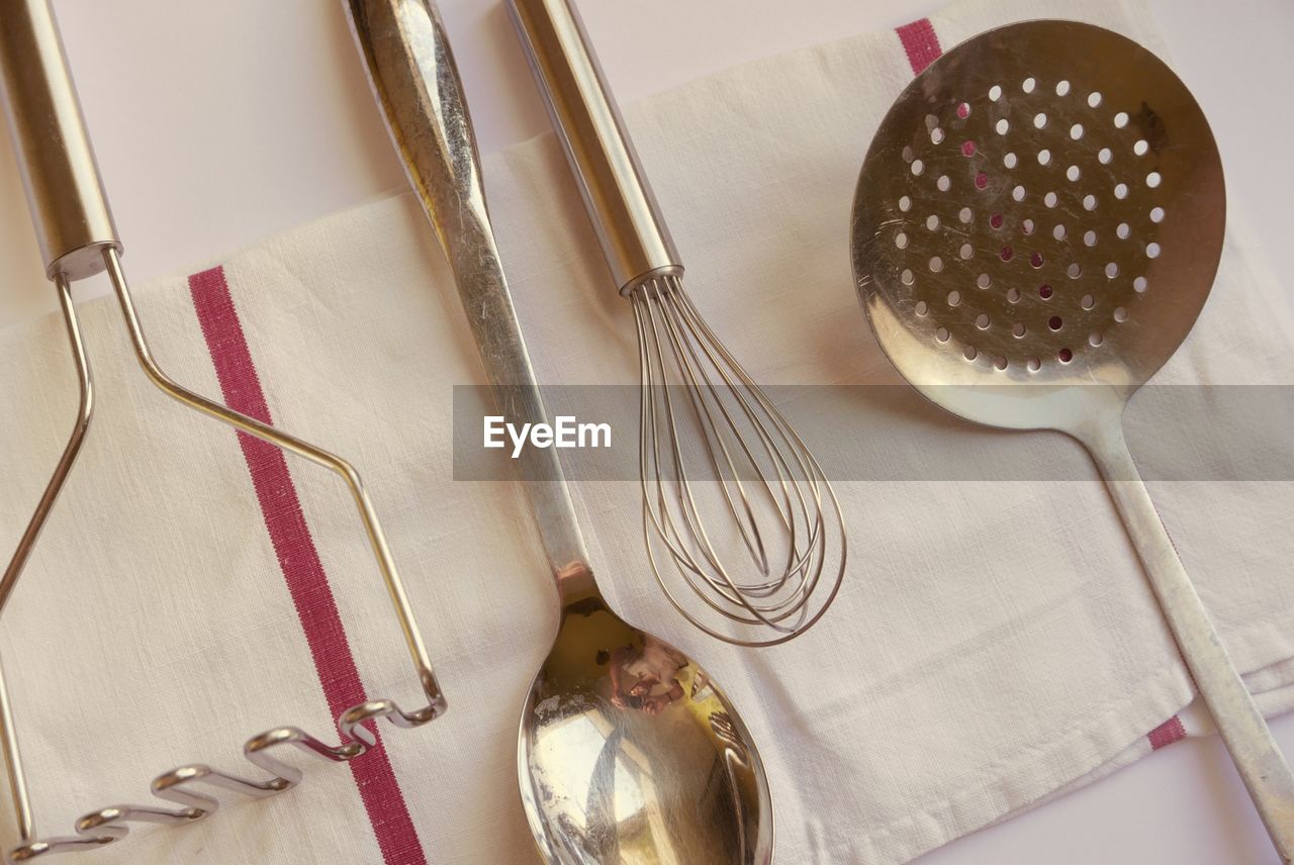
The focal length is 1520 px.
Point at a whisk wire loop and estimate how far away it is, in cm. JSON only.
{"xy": [726, 479], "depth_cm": 41.8}
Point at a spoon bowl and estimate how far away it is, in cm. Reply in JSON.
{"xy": [636, 752], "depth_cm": 40.0}
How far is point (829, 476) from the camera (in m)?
0.420
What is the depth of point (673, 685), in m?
0.403
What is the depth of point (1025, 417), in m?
0.423
